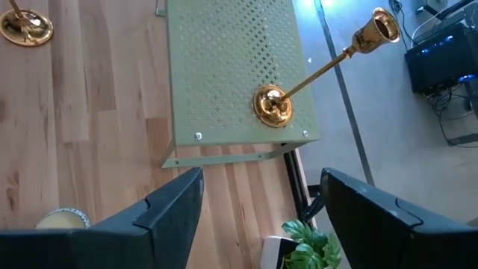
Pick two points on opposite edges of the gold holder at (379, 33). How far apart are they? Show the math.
Real size ≈ 19.6 cm
Opposite edges: (258, 117), (392, 16)
Size in pixels = √((392 - 258)² + (117 - 16)²) = 168 px
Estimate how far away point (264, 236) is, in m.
0.47
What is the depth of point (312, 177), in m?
1.60
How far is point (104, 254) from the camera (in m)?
0.04
